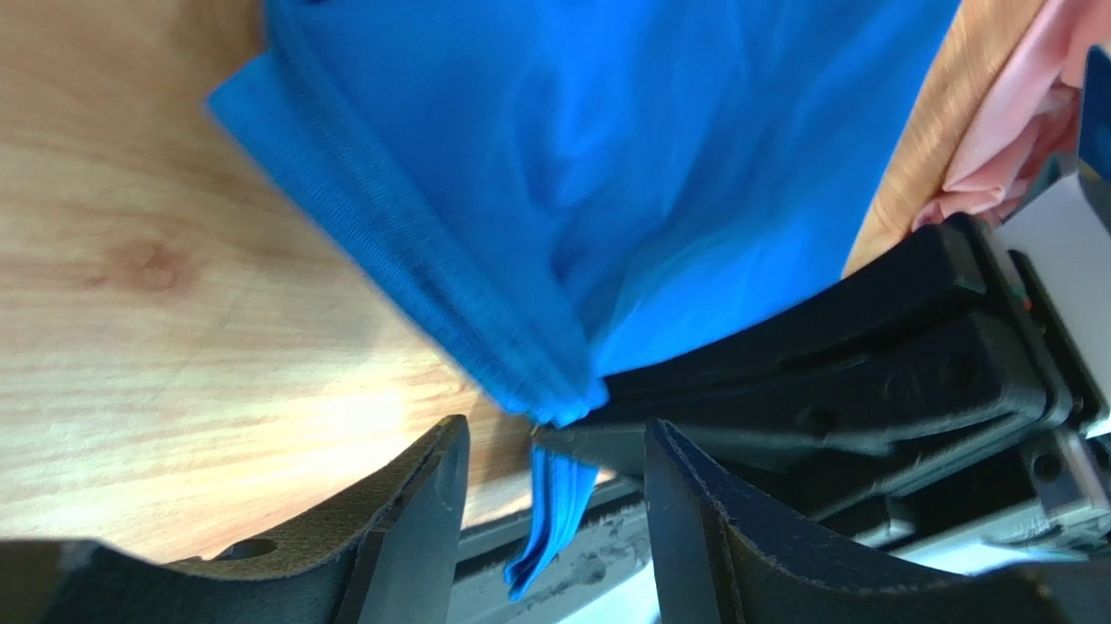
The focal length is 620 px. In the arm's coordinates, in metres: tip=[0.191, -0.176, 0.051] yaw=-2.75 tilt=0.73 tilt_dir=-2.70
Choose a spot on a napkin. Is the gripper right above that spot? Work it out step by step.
Napkin: pixel (556, 509)
Going straight down, the gripper lands at: (448, 328)
Error right in the picture ≈ 0.013 m
Error up in the picture ≈ -0.074 m
Picture right, in the arm's axes = (cos(yaw), sin(yaw)) = (cos(-2.75), sin(-2.75)) = (-0.924, -0.382)
Picture up, in the arm's axes = (-sin(yaw), cos(yaw)) = (0.382, -0.924)
Move = error right × picture right + error up × picture up = 0.013 × (-0.924, -0.382) + (-0.074) × (0.382, -0.924) = (-0.040, 0.063) m
Target = tip + move = (0.191, -0.176) + (-0.040, 0.063) = (0.151, -0.113) m
Length of the move = √((-0.040)² + 0.063²) = 0.075 m
Lined up (within 0.02 m)? 0.075 ≥ 0.02, so no
